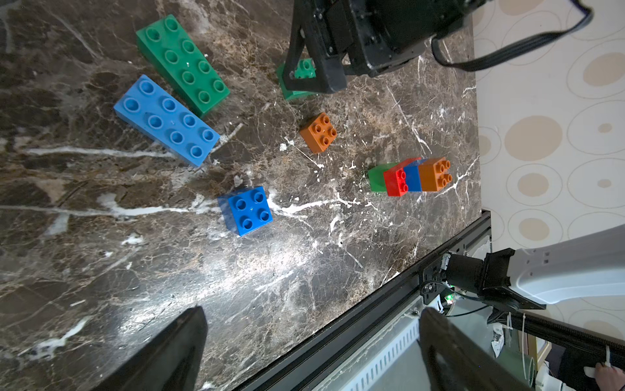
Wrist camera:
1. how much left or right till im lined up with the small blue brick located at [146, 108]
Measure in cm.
Left: 12 cm.
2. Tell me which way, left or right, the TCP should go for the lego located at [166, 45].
Left.
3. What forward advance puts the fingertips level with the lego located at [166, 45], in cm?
Approximately 13 cm.
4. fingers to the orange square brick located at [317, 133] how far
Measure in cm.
Approximately 19 cm.
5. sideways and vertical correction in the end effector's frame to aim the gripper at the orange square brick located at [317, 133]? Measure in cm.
Right: 1 cm; up: 3 cm.
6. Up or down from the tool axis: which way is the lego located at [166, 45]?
Up.
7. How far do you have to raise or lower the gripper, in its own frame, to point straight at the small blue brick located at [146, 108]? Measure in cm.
Up: 7 cm.
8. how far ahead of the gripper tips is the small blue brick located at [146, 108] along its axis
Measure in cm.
Approximately 11 cm.
